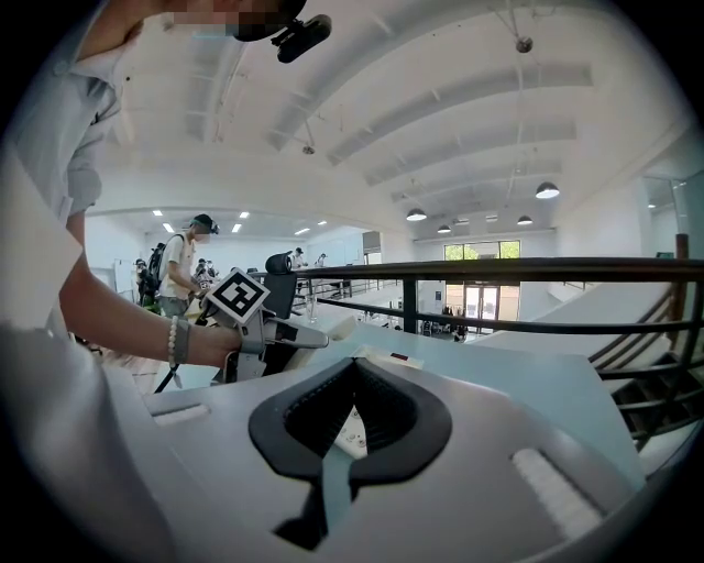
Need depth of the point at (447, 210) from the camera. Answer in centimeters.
621.9 centimeters.
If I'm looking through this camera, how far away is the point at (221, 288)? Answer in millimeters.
191 millimeters.
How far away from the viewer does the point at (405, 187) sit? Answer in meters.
5.221 meters.
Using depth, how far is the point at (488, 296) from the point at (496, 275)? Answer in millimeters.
8665 millimeters.
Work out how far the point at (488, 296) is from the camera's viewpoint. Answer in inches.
260.9 inches.
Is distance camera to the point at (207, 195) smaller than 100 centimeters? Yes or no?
No.
